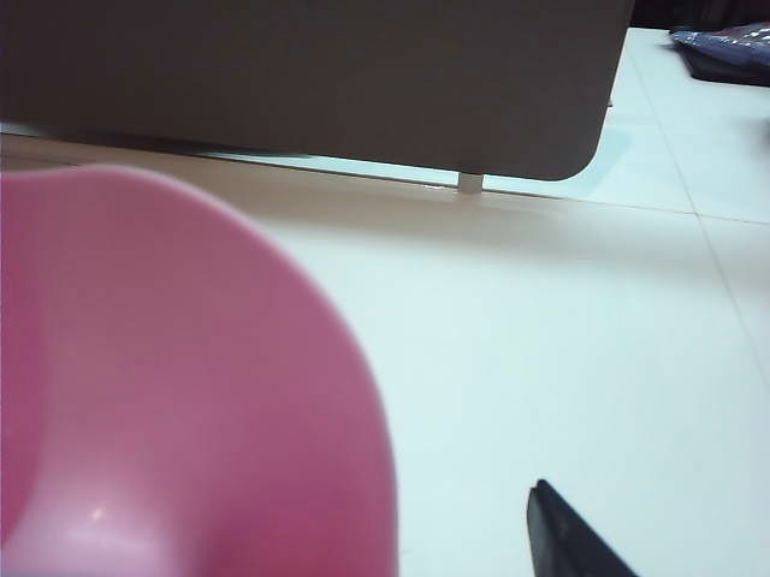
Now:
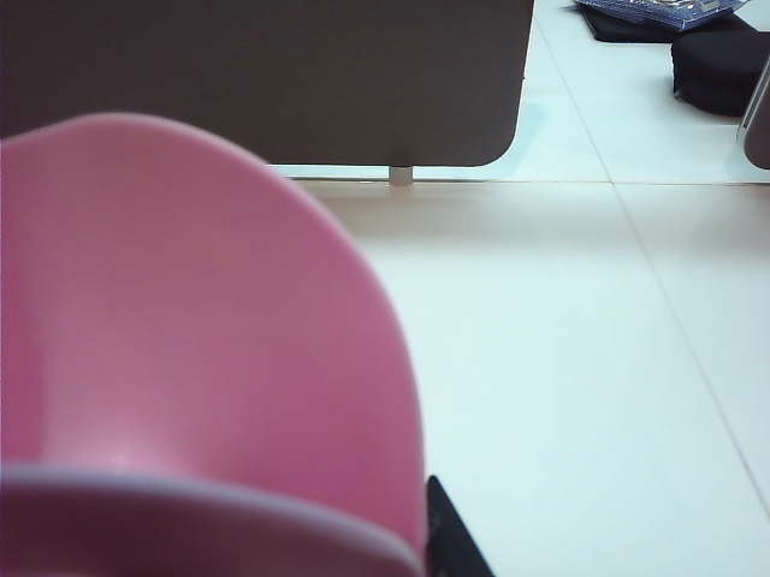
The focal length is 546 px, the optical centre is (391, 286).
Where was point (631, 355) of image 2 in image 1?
[701, 390]
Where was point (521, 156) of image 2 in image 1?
[599, 178]
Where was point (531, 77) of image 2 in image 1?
[618, 106]
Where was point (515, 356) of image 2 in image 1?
[570, 374]
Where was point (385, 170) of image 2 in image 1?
[454, 176]
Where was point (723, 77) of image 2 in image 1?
out of view
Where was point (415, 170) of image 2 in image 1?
[486, 179]
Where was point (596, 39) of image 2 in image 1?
[692, 76]
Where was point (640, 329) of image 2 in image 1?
[714, 366]
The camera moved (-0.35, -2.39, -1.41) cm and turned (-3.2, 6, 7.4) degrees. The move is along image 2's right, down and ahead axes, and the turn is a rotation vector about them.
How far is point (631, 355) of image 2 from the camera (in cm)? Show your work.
In image 1: (701, 390)
Lens distortion: small
Without the rotation = (701, 390) rotated by (3.2, -6, -7.4) degrees = (636, 320)
Parallax in y = 320 - 355 = -35 px
Pixels from centre = 320 - 286 = 34 px
Depth = (focal length × move down - pixels from centre × move ahead) / parallax = (546 × (-2.39) - 34 × (-1.41)) / (-35) = (-1304.94 - (-47.94)) / (-35) = -1257 / (-35) = 35.9 cm
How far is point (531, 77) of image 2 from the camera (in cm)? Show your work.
In image 1: (618, 106)
Lens distortion: small
Without the rotation = (618, 106) rotated by (3.2, -6, -7.4) degrees = (531, 55)
Parallax in y = 55 - 77 = -22 px
Pixels from centre = 55 - 286 = -231 px
Depth = (focal length × move down - pixels from centre × move ahead) / parallax = (546 × (-2.39) - (-231) × (-1.41)) / (-22) = (-1304.94 - 325.71) / (-22) = -1630.65 / (-22) = 74.1 cm
